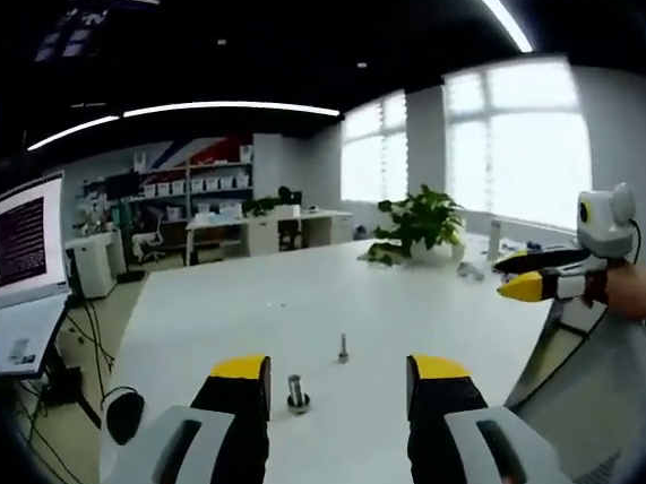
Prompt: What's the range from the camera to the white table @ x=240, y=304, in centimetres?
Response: 68 cm

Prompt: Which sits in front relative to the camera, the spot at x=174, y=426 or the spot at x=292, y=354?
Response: The spot at x=174, y=426

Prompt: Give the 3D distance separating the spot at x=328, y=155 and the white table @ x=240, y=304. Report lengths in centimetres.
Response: 486 cm

